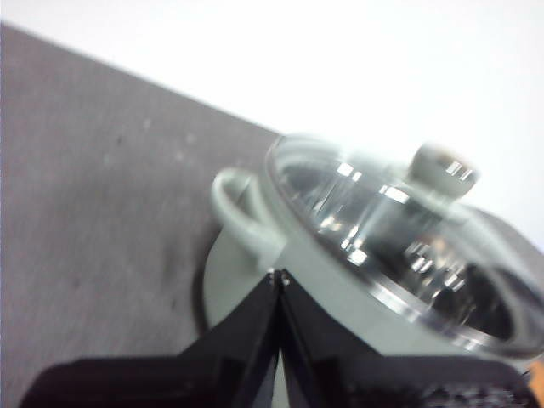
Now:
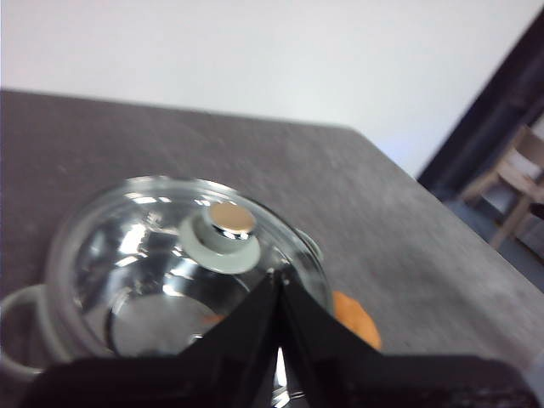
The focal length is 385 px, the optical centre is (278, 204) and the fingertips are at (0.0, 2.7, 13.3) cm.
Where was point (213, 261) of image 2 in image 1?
[427, 196]
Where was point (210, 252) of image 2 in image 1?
[425, 189]
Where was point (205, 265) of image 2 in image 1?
[416, 200]
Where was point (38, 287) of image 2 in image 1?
[251, 175]
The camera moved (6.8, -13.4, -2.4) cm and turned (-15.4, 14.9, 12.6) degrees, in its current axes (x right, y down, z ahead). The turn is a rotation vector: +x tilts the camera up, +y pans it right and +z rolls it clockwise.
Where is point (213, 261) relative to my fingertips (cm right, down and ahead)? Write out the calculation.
In image 1: (427, 196)
Lens distortion: small
Without the rotation = (427, 196) rotated by (15.4, -14.9, -12.6) degrees = (309, 72)
Disparity in y = 72 − 261 = -189 px
Pixels from centre = 72 − 204 = -132 px
Depth = (focal length × move down − pixels from centre × move ahead) ÷ disparity = (385 × (-13.4) − (-132) × (-2.4)) ÷ (-189) = (-5159 − 316.8) ÷ (-189) = -5475.8 ÷ (-189) = 29.0 cm
Right of the camera = (x − centre x) × depth ÷ focal length = (213 − 278) × 29.0 ÷ 385 = -4.9 cm
Down from the camera = (y − centre y) × depth ÷ focal length = (261 − 204) × 29.0 ÷ 385 = 4.3 cm
From the fingertips = (right, down, depth) − fingertips = (-4.9, 4.3, 29.0) − (0.0, 2.7, 13.3) = (-4.9, 1.6, 15.7) cm
Is that point where the fingertips would close? no
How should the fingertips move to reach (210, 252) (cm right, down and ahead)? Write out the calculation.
In image 1: (425, 189)
Lens distortion: small
Without the rotation = (425, 189) rotated by (15.4, -14.9, -12.6) degrees = (306, 65)
Disparity in y = 65 − 252 = -187 px
Pixels from centre = 65 − 204 = -139 px
Depth = (focal length × move down − pixels from centre × move ahead) ÷ disparity = (385 × (-13.4) − (-139) × (-2.4)) ÷ (-187) = (-5159 − 333.6) ÷ (-187) = -5492.6 ÷ (-187) = 29.4 cm
Right of the camera = (x − centre x) × depth ÷ focal length = (210 − 278) × 29.4 ÷ 385 = -5.2 cm
Down from the camera = (y − centre y) × depth ÷ focal length = (252 − 204) × 29.4 ÷ 385 = 3.7 cm
From the fingertips = (right, down, depth) − fingertips = (-5.2, 3.7, 29.4) − (0.0, 2.7, 13.3) = (-5.2, 1.0, 16.1) cm
Is that point where the fingertips would close? no
